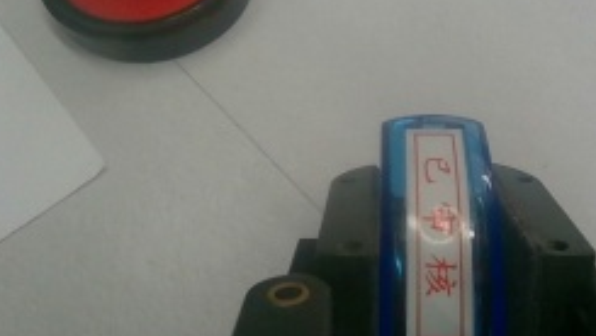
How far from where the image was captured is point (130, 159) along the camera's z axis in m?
0.170

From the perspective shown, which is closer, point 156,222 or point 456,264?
point 456,264

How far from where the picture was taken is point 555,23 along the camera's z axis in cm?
17.7

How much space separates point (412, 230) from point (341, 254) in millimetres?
17

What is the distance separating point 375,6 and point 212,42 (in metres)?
0.058

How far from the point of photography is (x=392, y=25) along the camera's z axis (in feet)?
0.599

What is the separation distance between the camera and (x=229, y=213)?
0.158 metres

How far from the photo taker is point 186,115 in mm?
175

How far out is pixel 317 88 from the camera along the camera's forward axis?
0.174m

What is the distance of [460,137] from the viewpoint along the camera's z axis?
0.094 m

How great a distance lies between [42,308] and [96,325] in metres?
0.016

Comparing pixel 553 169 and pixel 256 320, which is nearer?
pixel 256 320

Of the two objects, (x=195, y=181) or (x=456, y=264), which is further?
(x=195, y=181)

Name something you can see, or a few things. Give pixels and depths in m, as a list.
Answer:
- blue stamp (436, 254): 0.084 m

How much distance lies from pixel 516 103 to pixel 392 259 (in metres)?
0.103

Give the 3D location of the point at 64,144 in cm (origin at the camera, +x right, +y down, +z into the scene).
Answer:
(-7.0, -0.7, 17.4)

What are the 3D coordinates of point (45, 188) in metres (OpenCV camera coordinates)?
(-0.073, 0.006, 0.168)

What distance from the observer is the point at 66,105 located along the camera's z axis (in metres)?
0.181
